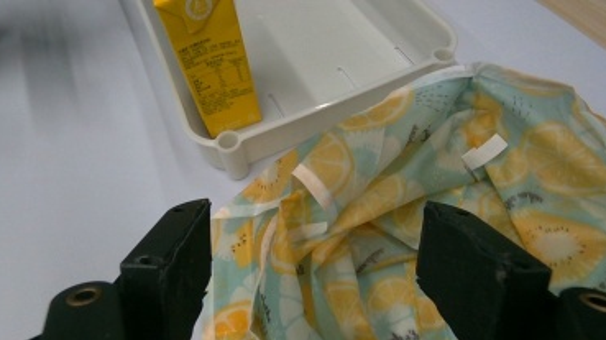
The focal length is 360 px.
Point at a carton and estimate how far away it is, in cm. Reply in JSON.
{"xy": [207, 66], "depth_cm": 22.3}
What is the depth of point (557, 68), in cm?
28.5
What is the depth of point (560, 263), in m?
0.186
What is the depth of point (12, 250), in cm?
24.5
